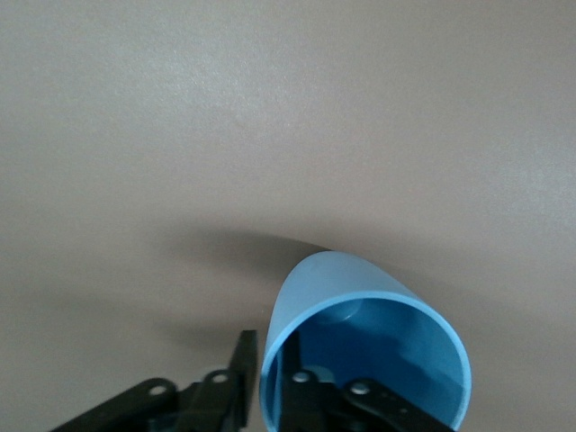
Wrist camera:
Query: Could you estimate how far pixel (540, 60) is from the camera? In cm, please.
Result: 20.3
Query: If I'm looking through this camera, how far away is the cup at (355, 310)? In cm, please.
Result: 23.2
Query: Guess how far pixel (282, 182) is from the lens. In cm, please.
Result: 21.3
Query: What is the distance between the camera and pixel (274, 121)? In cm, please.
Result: 20.5
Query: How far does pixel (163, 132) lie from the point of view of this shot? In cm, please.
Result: 20.4
